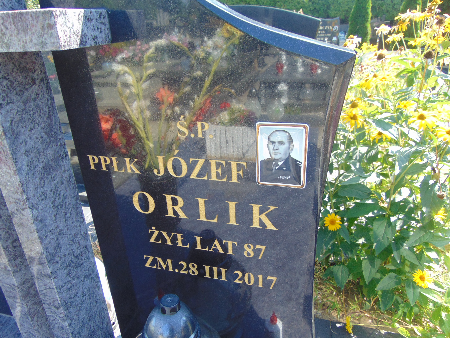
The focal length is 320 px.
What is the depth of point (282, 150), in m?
0.574
